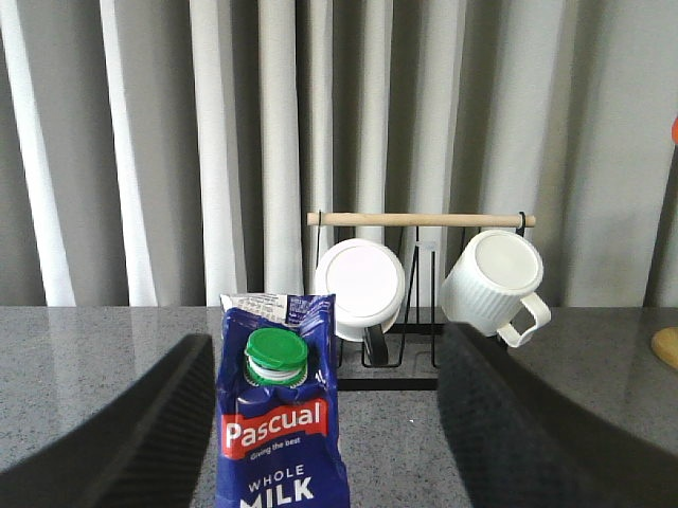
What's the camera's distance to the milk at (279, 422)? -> 24.4 centimeters.
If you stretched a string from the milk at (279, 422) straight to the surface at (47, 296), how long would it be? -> 61.0 centimeters.
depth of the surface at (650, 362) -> 62.0 centimeters.
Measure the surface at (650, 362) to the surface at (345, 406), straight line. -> 37.4 centimeters.
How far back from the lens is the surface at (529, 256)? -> 50.7 centimeters.
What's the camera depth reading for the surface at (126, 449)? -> 7.1 centimeters.
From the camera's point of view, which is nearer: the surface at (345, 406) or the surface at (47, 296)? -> The surface at (345, 406).
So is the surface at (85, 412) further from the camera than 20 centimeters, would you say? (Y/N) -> Y.
